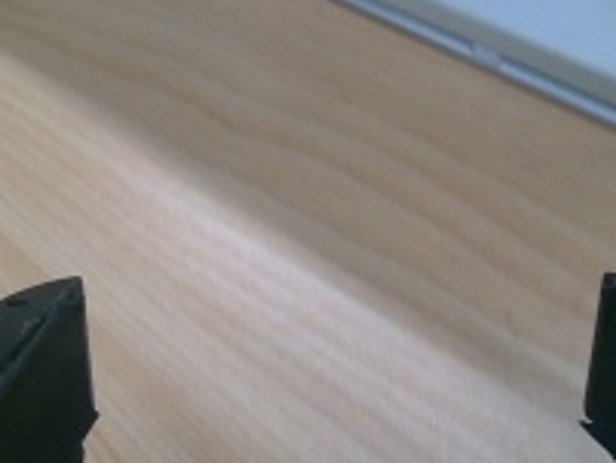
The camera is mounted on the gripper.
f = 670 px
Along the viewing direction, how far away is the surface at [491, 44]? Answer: about 21.0 cm
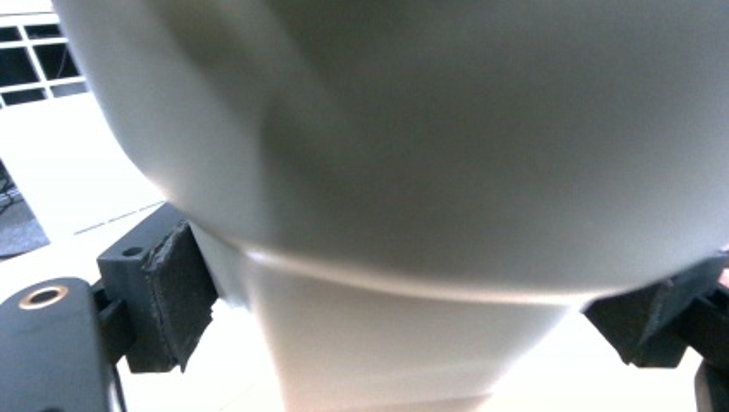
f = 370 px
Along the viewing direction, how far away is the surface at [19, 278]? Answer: about 38.0 cm
